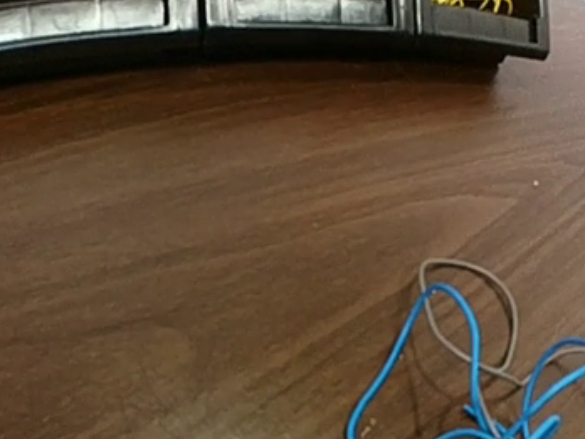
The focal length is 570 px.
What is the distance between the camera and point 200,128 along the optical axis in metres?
0.249

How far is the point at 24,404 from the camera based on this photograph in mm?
146

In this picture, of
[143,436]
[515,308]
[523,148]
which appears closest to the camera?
[143,436]

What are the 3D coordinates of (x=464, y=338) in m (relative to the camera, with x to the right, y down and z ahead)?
(0.064, 0.043, 0.200)

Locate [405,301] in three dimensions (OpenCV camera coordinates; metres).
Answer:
(0.042, 0.030, 0.206)

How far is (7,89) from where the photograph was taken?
0.243 m

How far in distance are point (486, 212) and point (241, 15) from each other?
14.7 centimetres

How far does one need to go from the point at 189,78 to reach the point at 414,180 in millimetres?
121

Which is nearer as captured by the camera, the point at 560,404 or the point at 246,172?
the point at 560,404

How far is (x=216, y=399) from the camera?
16.2 cm

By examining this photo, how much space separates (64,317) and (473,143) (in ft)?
0.737

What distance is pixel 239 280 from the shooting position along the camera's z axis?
195mm

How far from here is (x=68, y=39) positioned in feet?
0.736

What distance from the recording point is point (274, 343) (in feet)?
0.591

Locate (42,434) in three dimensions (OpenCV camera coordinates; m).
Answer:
(-0.071, 0.059, 0.141)

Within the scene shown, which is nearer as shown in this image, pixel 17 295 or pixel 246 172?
pixel 17 295

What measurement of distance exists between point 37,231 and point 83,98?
8.3 cm

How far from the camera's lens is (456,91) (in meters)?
0.333

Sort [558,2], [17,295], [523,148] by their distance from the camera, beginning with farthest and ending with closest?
1. [558,2]
2. [523,148]
3. [17,295]

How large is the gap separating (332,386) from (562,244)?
15.1cm

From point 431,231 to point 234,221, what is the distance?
0.084m

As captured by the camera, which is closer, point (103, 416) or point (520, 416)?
point (103, 416)

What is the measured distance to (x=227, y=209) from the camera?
0.218 meters
